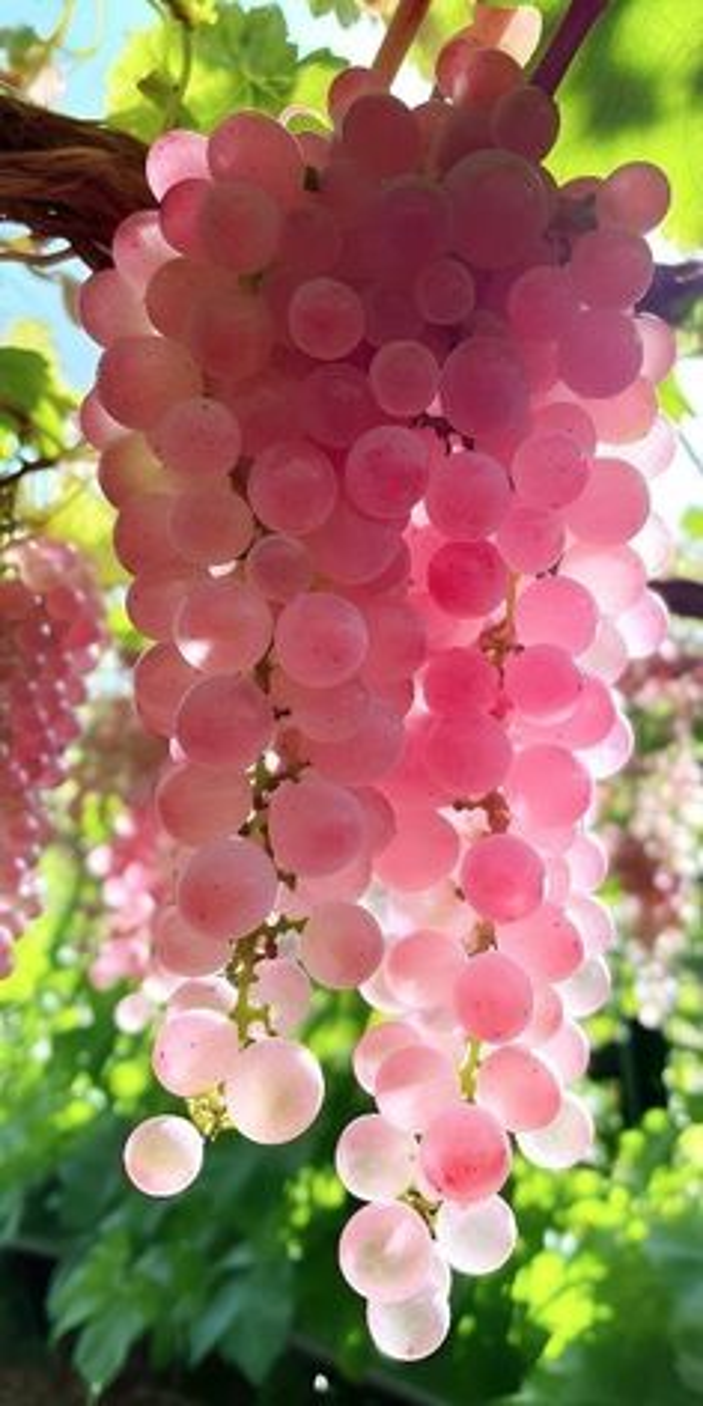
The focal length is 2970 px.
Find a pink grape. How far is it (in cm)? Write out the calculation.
Position in the image: (275, 1091)
Endpoints: (263, 1142), (284, 1041)
Span in pixels = √((284 - 263)² + (1142 - 1041)²) = 103 px
Actual span ≈ 1.9 cm
Depth = focal length · actual span / span in pixels = 2970 · 1.9 / 103 = 54.8 cm
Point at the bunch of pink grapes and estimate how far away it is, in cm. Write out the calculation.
Position in the image: (385, 627)
Endpoints: (367, 72), (385, 1350)
Span in pixels = √((385 - 367)² + (1350 - 72)²) = 1278 px
Actual span ≈ 25.1 cm
Depth = focal length · actual span / span in pixels = 2970 · 25.1 / 1278 = 58.3 cm
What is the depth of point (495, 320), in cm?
59.9
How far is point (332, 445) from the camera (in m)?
0.585
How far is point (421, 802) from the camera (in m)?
0.582
